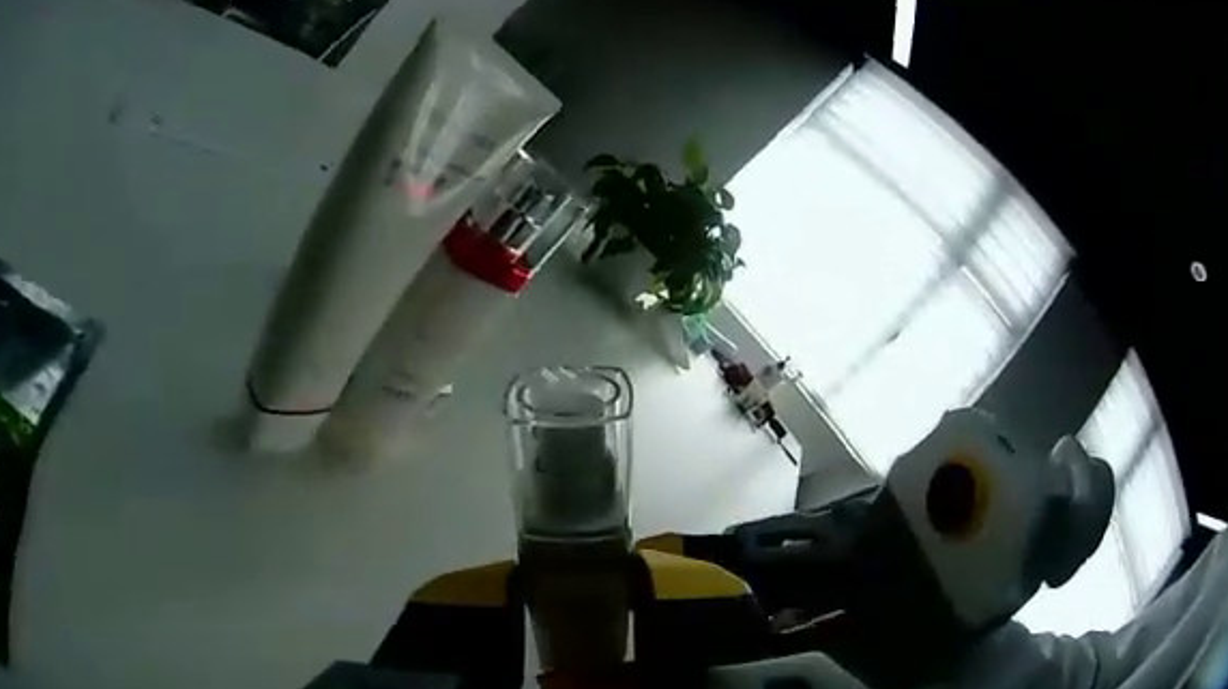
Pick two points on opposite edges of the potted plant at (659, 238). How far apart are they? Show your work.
Real size ≈ 31.1 cm
Edge pixels: (649, 163), (670, 310)
Apparent size = √((670 - 649)² + (310 - 163)²) = 148 px
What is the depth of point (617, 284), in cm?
91.0
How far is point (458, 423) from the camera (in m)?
0.289
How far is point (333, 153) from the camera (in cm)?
44.0
